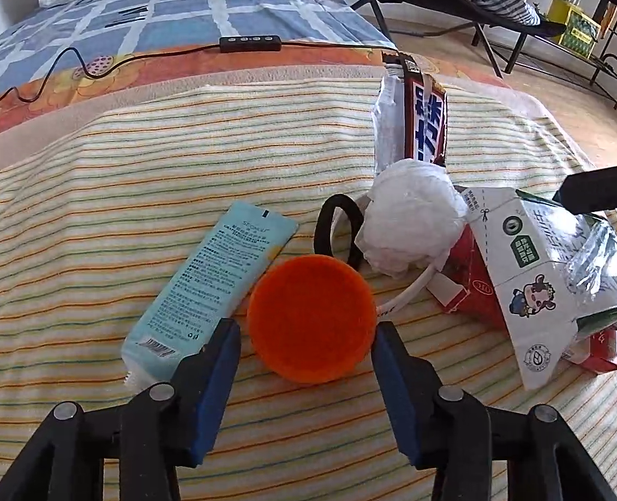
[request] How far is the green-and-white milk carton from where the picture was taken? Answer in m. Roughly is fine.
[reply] Estimated at 0.12 metres.
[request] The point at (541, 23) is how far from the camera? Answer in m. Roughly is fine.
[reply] The camera is 0.68 metres from the point at (541, 23).
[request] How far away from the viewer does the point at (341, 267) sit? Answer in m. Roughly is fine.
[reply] Approximately 0.12 metres.
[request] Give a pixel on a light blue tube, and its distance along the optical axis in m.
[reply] (214, 283), 0.13 metres
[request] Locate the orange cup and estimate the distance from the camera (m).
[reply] (311, 317), 0.11 metres
